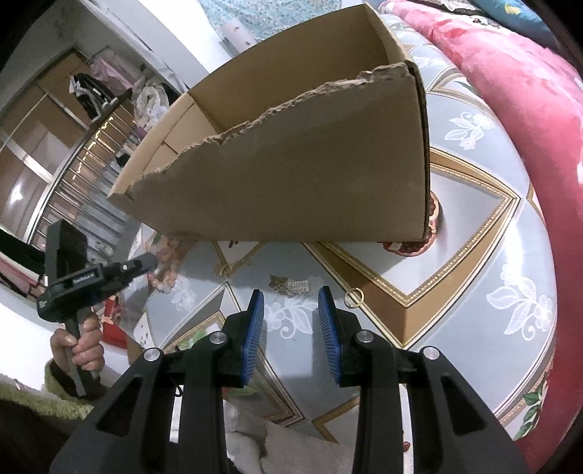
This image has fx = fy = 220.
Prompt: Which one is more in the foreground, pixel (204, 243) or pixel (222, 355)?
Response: The nearer one is pixel (222, 355).

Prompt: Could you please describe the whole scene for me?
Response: An open brown cardboard box with a rough, torn edge sits on a grey surface with a floral and diamond design, with a few small objects in front of it. Black gripper fingers reach in from the bottom, and a hand holding a black device is visible at the left. Pink fabric lies along the right side, and a metal rack with items on it is in the background.

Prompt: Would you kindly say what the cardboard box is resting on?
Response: The cardboard box is resting on a grey patterned surface.

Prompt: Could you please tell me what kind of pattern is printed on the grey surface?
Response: White flowers and brown diamond-shaped lines

